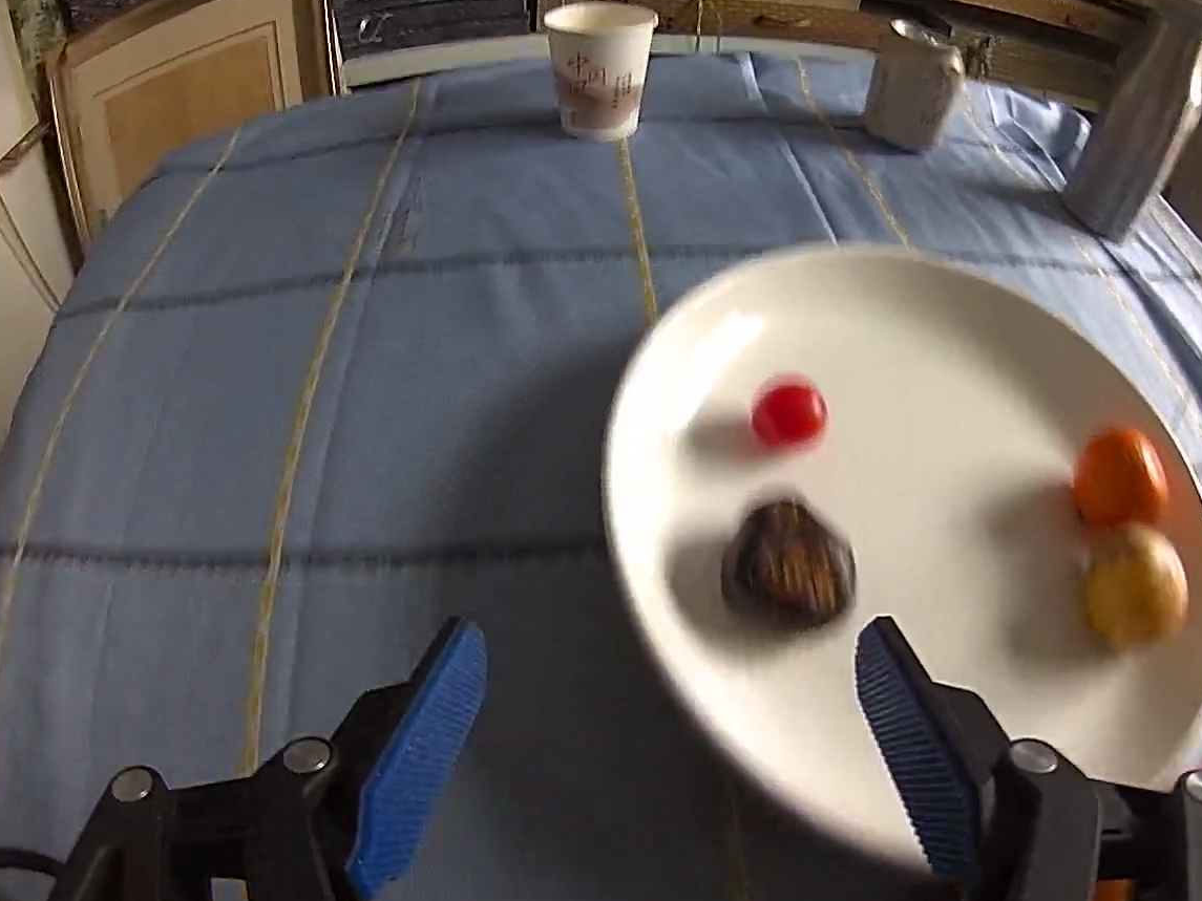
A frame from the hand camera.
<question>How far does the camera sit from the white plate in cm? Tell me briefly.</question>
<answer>Close to 28.3 cm.</answer>
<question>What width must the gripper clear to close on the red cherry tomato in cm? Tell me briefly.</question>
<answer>Somewhere near 2.8 cm.</answer>
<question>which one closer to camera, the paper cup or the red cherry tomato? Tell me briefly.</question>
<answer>Should be the red cherry tomato.</answer>
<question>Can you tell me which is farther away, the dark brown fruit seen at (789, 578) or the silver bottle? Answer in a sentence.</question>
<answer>My answer is the silver bottle.</answer>
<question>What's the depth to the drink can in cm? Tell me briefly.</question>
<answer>37.4 cm or so.</answer>
